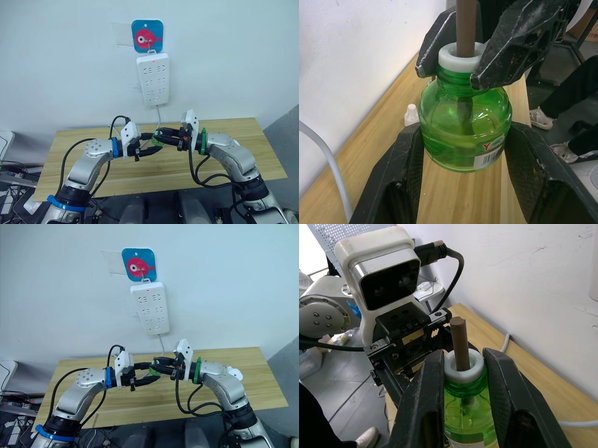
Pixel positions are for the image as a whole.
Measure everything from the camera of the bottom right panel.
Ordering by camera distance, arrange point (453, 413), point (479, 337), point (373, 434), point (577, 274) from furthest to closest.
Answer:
point (373, 434) → point (479, 337) → point (577, 274) → point (453, 413)

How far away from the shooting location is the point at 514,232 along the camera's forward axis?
26.6 cm

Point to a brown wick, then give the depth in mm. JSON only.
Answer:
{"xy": [460, 343], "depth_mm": 83}

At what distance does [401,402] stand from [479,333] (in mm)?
427

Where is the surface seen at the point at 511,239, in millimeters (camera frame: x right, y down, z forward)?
(95, -147, 279)

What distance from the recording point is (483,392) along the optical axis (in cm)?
9.1

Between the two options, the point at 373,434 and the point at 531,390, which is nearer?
the point at 531,390

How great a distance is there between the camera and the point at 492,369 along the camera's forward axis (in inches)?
3.27

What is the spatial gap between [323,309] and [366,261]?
0.120 meters

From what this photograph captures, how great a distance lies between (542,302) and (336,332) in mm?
289

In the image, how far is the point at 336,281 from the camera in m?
0.200

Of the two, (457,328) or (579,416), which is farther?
(579,416)

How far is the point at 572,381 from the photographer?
0.307 meters

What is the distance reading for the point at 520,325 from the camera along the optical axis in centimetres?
38.0

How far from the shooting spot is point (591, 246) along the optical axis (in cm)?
17.3

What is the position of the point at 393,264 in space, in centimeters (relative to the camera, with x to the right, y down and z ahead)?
(-3.4, -4.2, 10.7)

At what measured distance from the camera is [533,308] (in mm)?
310

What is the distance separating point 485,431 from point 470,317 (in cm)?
47.3
